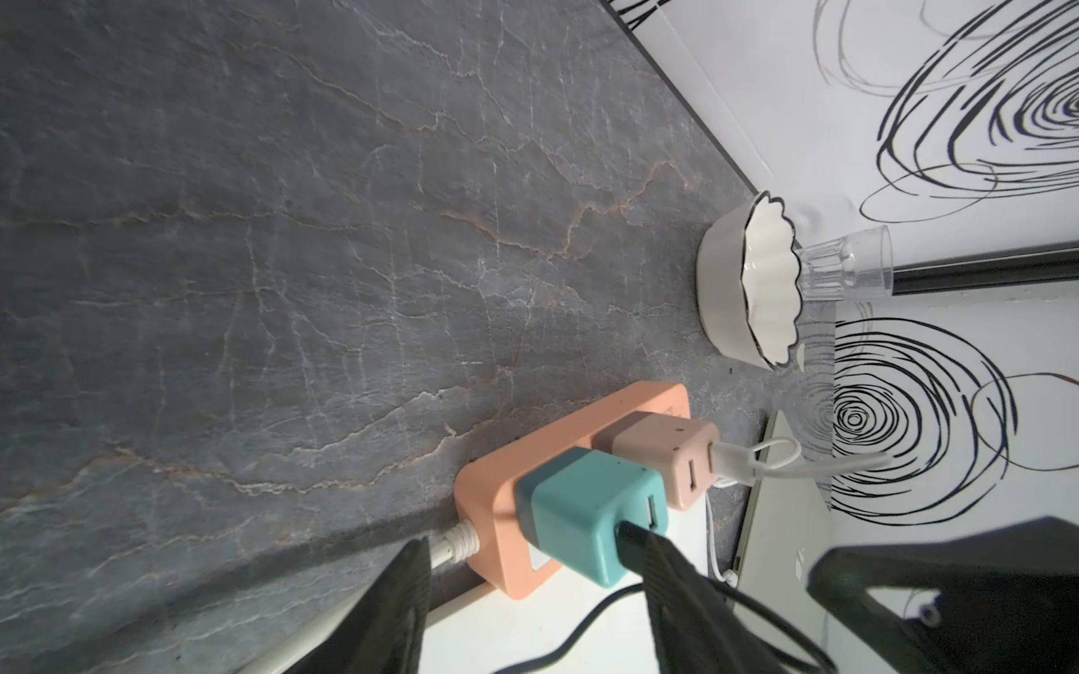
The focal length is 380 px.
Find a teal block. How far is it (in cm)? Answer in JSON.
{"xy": [604, 490], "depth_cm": 13.4}
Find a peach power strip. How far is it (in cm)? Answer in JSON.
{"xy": [489, 478], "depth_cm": 15.7}
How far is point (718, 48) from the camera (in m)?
0.31
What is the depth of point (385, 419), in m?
0.15
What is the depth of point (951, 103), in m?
0.34
